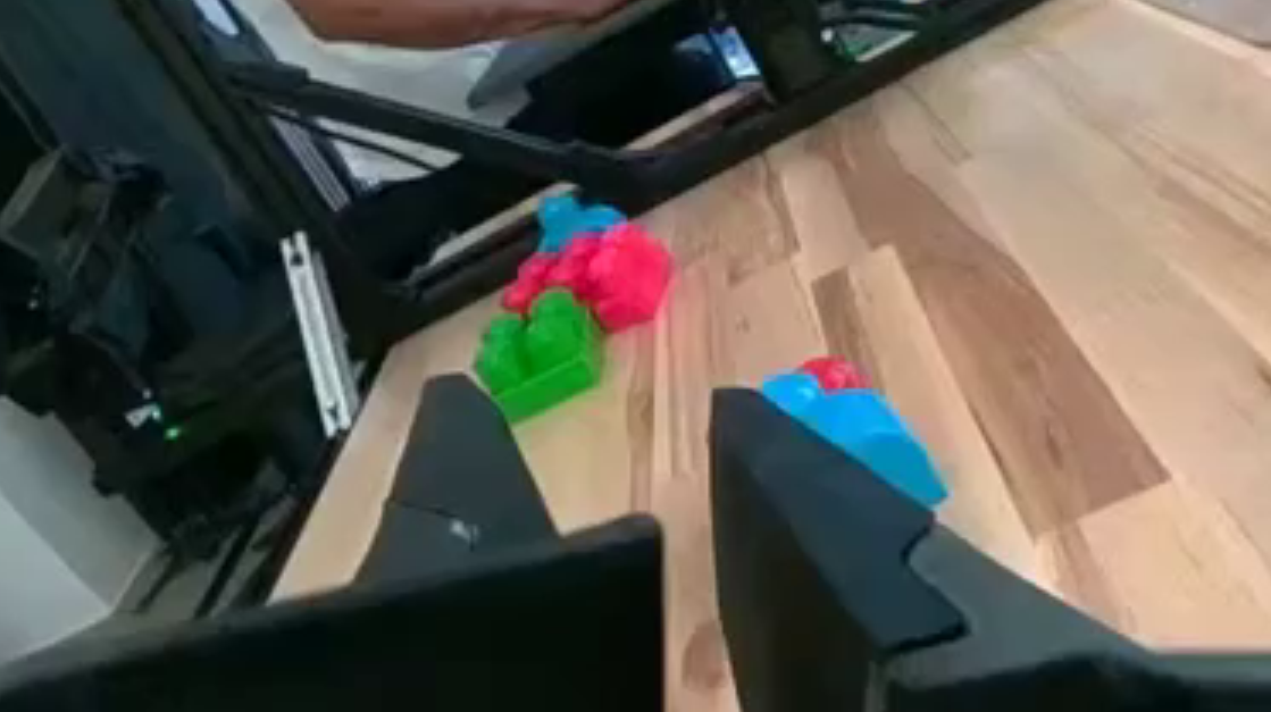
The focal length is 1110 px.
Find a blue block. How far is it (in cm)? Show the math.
Location: (846, 410)
Edge pixels: (788, 373), (940, 477)
Size in the image = √((940 − 788)² + (477 − 373)²) = 184 px
Actual size ≈ 5.8 cm
Depth = focal length × actual size / size in the image = 1110 × 5.8 / 184 = 35.0 cm
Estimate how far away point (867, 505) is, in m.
0.084
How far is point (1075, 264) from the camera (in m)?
0.440
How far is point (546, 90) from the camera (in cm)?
121.4
